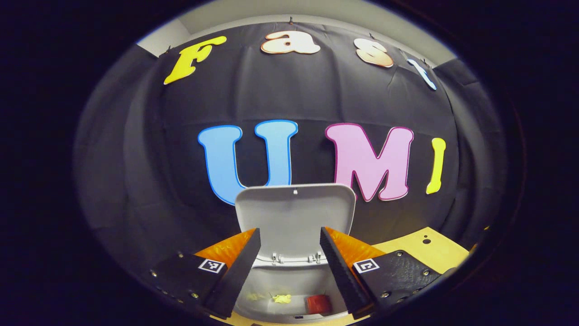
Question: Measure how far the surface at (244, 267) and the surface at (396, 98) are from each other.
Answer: roughly 669 millimeters

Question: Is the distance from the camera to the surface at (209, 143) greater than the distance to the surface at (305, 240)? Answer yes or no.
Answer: yes

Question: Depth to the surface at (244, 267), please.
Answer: roughly 84 millimeters

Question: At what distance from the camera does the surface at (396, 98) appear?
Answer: roughly 387 millimeters

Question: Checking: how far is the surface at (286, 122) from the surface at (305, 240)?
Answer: roughly 344 millimeters

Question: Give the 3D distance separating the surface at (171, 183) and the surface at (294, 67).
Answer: roughly 674 millimeters

